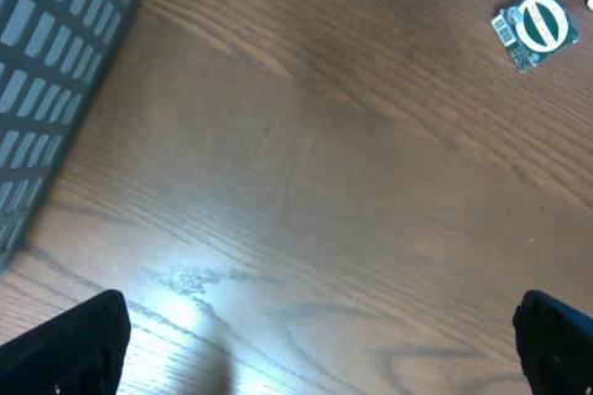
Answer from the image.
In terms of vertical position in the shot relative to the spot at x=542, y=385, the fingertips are further up.
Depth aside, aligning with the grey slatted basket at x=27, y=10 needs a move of 15.5 centimeters left and 5.7 centimeters up.
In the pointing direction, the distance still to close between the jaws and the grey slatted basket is 15.9 centimeters.
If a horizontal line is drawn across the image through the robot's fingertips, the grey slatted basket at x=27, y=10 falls above it.
